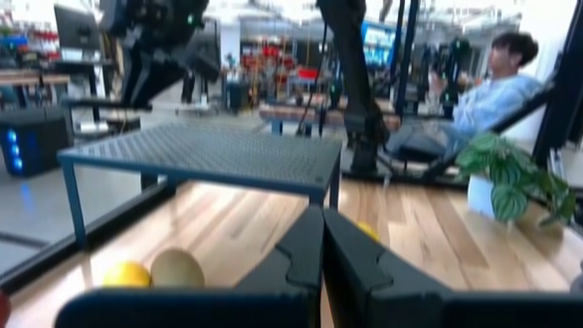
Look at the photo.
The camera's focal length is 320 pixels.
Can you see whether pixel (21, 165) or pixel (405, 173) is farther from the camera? pixel (21, 165)
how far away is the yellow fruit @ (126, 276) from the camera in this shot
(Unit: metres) 0.361m
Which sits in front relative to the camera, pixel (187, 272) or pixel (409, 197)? pixel (187, 272)
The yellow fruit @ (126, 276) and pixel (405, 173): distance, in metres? 0.679m
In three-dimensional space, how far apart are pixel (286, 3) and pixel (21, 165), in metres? 3.364m
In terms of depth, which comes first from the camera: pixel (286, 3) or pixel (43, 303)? pixel (43, 303)
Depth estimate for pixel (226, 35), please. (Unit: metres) 4.492m
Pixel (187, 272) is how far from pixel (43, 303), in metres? 0.167m
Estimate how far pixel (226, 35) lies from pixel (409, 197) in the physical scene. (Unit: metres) 4.334m
